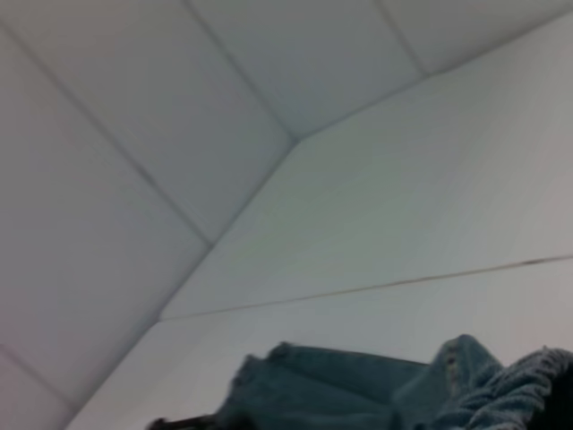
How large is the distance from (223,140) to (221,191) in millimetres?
107

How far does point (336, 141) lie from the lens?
1117 mm

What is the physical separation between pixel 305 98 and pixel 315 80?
0.054m

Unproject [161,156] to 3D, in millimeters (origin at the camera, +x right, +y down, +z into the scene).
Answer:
(-249, -115, 1038)

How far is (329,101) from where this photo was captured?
1116 millimetres

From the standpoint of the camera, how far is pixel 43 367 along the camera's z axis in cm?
86.8

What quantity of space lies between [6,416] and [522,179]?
0.796m

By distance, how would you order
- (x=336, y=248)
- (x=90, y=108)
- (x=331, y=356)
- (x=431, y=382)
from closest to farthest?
1. (x=431, y=382)
2. (x=331, y=356)
3. (x=336, y=248)
4. (x=90, y=108)

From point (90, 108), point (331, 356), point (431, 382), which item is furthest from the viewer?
point (90, 108)

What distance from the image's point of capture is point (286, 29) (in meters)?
1.035

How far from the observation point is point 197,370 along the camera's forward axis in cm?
72.6

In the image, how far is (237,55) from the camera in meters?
1.135

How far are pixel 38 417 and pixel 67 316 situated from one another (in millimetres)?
157

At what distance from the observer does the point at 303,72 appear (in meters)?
1.091

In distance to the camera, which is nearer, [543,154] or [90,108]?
[543,154]

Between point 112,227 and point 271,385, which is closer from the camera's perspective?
point 271,385

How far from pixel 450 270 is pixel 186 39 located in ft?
2.574

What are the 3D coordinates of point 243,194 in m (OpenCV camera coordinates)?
(-0.102, -0.045, 1.145)

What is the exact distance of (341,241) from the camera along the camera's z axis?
29.02 inches

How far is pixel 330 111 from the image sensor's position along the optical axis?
1133 mm

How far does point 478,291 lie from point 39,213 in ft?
2.337

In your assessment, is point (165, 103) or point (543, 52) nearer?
point (543, 52)

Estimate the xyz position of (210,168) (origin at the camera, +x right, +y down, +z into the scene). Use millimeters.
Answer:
(-165, -96, 1101)
